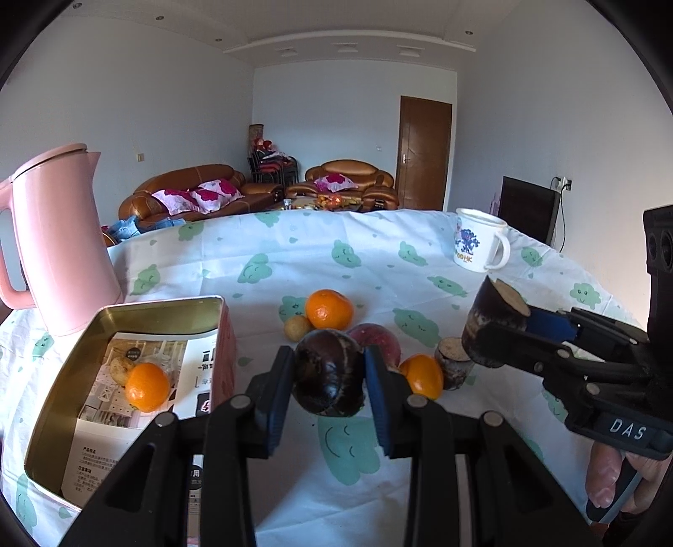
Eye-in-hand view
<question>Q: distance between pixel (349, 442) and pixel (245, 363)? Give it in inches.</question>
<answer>It's about 4.5 in.</answer>
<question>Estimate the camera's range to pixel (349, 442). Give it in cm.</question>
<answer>Maybe 15.0 cm.</answer>
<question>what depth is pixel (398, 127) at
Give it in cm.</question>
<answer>It's roughly 350.2 cm from the lens.</answer>
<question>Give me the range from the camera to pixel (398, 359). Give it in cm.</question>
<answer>I'd estimate 18.1 cm.</answer>
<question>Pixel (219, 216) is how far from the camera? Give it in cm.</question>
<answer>The camera is 223.5 cm from pixel (219, 216).</answer>
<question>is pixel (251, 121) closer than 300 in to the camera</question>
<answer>yes</answer>
